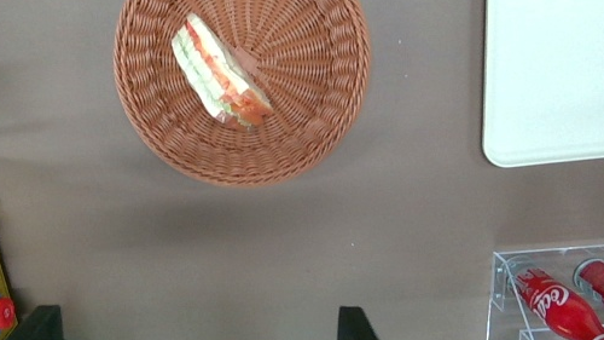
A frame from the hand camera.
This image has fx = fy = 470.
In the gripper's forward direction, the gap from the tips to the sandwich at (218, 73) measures 14in.
